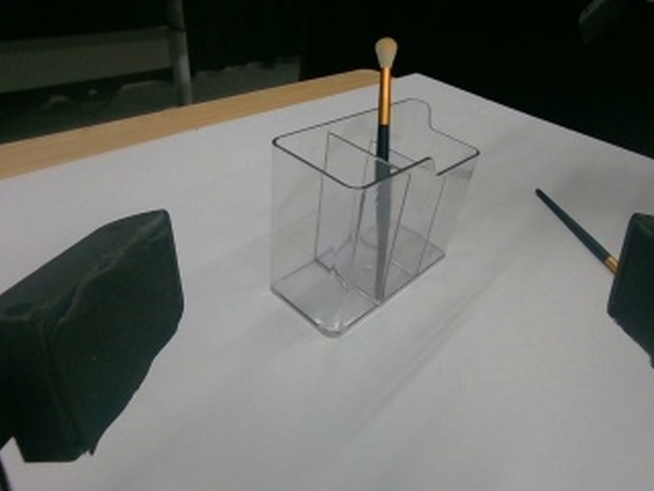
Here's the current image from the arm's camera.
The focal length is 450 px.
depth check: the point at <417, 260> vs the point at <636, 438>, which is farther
the point at <417, 260>

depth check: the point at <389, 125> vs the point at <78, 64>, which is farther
the point at <78, 64>

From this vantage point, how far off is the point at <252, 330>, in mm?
261mm

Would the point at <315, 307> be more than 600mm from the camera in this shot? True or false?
false

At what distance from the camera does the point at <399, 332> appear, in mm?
268mm

